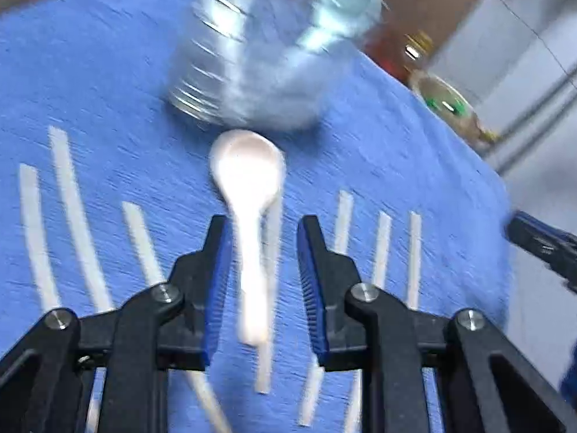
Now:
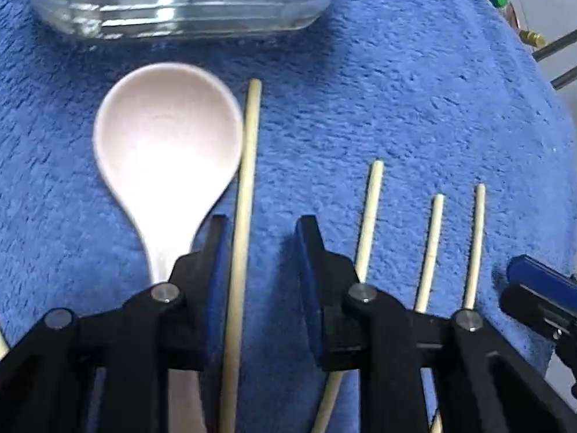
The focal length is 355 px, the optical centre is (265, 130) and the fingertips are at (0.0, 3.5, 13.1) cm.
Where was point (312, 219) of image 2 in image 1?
[314, 218]
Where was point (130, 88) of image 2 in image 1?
[227, 141]
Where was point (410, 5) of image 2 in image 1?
[367, 114]
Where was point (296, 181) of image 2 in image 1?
[305, 199]
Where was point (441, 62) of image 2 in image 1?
[387, 146]
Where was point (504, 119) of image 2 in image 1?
[436, 180]
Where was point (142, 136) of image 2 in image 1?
[231, 167]
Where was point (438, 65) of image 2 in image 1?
[385, 148]
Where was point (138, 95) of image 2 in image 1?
[232, 145]
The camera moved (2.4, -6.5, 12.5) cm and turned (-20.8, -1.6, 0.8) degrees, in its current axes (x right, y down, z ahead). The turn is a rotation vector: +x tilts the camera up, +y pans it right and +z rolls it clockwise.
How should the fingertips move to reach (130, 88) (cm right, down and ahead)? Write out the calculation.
Match in image 1: (227, 141)
Lens distortion: small
Corrected for the turn = (227, 141) rotated by (20.8, 1.6, -0.8) degrees = (234, 8)
Shift in x = 234 - 130 = 104 px
Pixels from centre = 234 - 265 = -31 px
Depth = (focal length × move right - pixels from centre × move ahead) / shift = (355 × 2.4 - (-31) × 12.5) / 104 = (852 - (-387.5)) / 104 = 1239.5 / 104 = 11.9 cm
Right of the camera ≈ -4.8 cm
Down from the camera ≈ -1.5 cm
Offset = (right, down, depth) - fingertips = (-4.8, -1.5, 11.9) - (0.0, 3.5, 13.1) = (-4.8, -5.0, -1.2) cm
Is that point where the fingertips would close? no
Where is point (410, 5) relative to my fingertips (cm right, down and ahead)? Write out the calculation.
Match in image 1: (367, 114)
Lens distortion: too large to triangulate
Estimated depth ≈ 20.2 cm
Right of the camera ≈ 9.2 cm
Down from the camera ≈ -8.0 cm
Offset = (right, down, depth) - fingertips = (9.2, -8.0, 20.2) - (0.0, 3.5, 13.1) = (9.2, -11.5, 7.1) cm
Is that point where the fingertips would close? no
